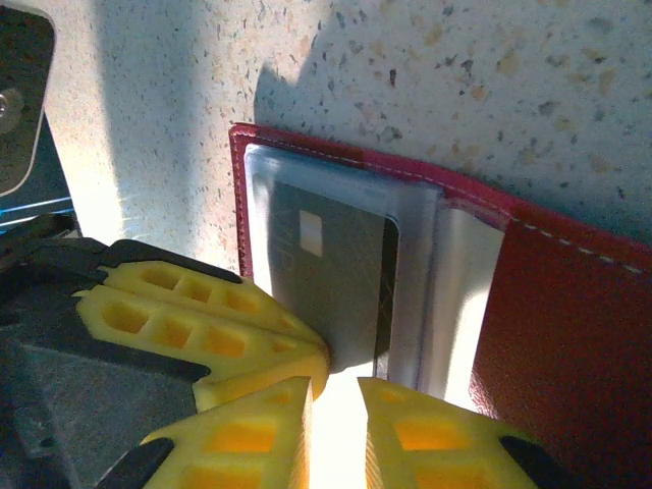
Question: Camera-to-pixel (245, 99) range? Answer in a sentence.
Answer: Measured from the camera, pixel (245, 99) is 13.3 cm away.

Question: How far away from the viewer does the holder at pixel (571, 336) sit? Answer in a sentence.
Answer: The estimated depth of the holder at pixel (571, 336) from the camera is 6.6 cm.

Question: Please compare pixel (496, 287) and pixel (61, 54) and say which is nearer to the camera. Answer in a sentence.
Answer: Of pixel (496, 287) and pixel (61, 54), the lower depth value goes to pixel (496, 287).

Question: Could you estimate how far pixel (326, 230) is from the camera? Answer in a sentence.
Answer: The distance between the camera and pixel (326, 230) comes out to 9.9 cm.

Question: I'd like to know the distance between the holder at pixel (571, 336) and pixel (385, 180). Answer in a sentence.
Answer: Pixel (385, 180) lies at a distance from the holder at pixel (571, 336) of about 4.5 cm.

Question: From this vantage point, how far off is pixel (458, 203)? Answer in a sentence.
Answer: The image puts pixel (458, 203) at a depth of 7.8 cm.

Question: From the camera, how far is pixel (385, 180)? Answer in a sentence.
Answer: From where the picture was taken, pixel (385, 180) is about 8.5 cm away.

